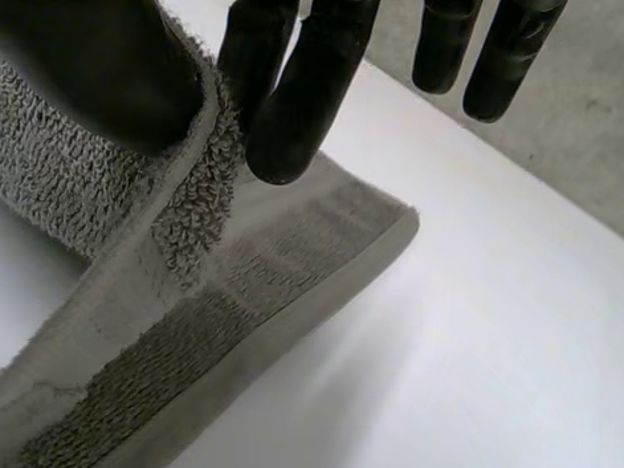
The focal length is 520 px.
The distance between the lens and point [407, 460] is 25.0 cm.
Relative to the camera, point [361, 96] sits at a depth of 63.8 cm.
Going straight from point [376, 377] to point [361, 96] covers 43.5 cm.
Seen from the camera, point [376, 377] lies at a depth of 27.9 cm.
The distance from the camera to point [386, 39] is 71.3 cm.
Measured from the camera, the closer of point [598, 101] and point [508, 432] is point [508, 432].
As far as I can tell, point [561, 333] is 40.2 cm from the camera.
Taking depth into account, point [407, 460] and point [598, 101] are 54.4 cm apart.
